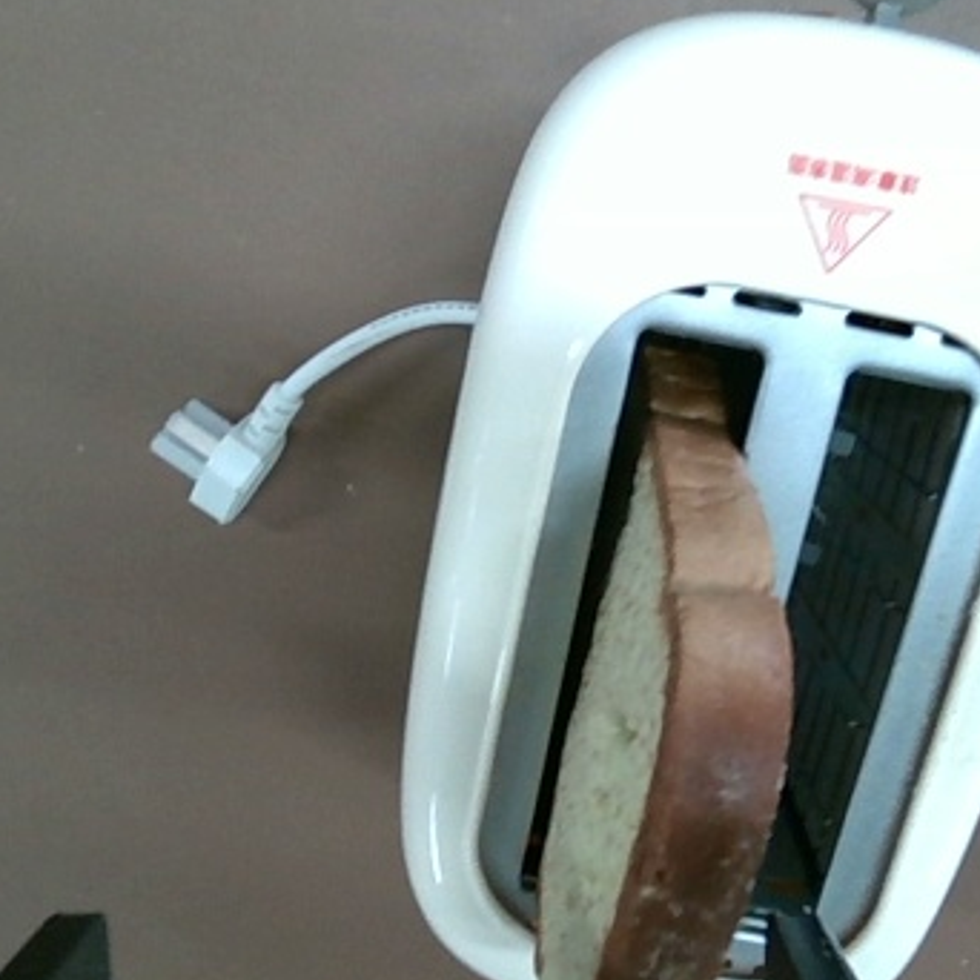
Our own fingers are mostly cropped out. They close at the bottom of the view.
(1) Q: in the end effector's frame, how should the end effector translate to align with the bread slice (m)? Return JSON. Count right and up as positive.
Solution: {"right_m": 0.034, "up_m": 0.032}
(2) Compute the depth of the bread slice in camera coordinates. Answer in m. Return JSON.
Solution: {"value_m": 0.155}
